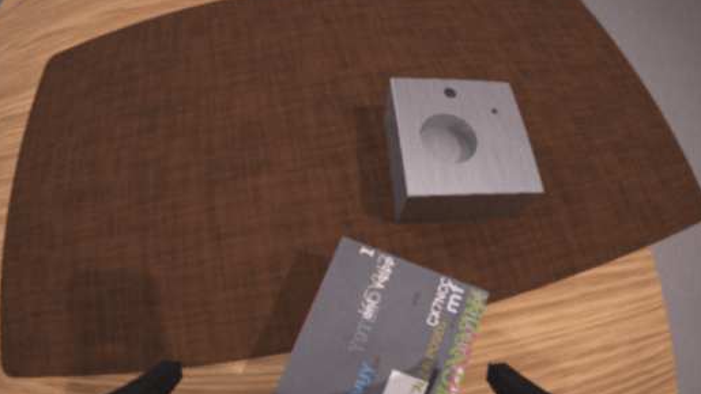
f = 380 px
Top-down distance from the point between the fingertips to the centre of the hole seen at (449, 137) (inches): 5.1 inches
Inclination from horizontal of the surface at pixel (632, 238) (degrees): 0 degrees
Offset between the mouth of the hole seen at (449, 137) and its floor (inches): 0.5 inches
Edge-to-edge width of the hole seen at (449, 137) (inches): 1.3 inches
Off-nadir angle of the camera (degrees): 25 degrees
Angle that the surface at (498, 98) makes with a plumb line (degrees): 90 degrees
